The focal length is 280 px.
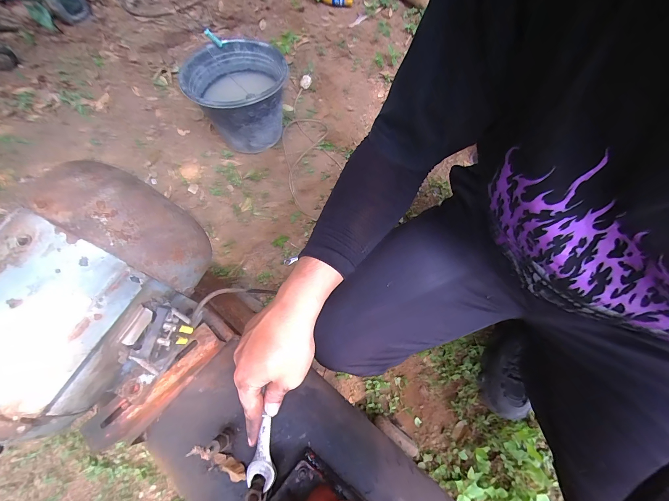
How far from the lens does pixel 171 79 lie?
0.972 m

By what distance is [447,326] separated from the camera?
0.440m

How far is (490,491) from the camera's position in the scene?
52.9cm

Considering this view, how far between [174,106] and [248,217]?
1.628 ft

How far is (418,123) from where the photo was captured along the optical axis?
0.949ft

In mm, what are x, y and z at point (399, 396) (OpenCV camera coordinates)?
(144, 327, 635)

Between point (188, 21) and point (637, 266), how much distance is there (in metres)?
1.446

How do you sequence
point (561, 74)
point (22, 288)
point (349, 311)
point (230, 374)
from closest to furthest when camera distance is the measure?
point (561, 74), point (22, 288), point (230, 374), point (349, 311)

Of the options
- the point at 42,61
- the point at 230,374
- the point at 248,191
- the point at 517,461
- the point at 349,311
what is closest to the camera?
the point at 230,374

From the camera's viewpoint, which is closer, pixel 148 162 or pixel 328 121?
pixel 148 162

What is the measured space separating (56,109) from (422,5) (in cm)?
126.8

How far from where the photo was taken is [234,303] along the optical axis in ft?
1.627

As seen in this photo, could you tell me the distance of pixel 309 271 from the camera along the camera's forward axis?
1.013 ft

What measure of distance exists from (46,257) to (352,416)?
40.8 centimetres

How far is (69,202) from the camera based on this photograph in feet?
0.758

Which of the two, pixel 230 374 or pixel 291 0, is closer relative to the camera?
pixel 230 374

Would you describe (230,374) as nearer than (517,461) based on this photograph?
Yes

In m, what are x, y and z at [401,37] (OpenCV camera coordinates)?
(0.243, -0.778, 1.037)

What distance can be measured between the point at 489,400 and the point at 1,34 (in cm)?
183.3

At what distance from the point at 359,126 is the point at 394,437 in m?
0.880

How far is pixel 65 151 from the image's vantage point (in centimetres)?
84.1

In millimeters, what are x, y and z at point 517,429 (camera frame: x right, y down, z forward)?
(378, 370, 585)

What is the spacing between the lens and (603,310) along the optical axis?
0.915 ft
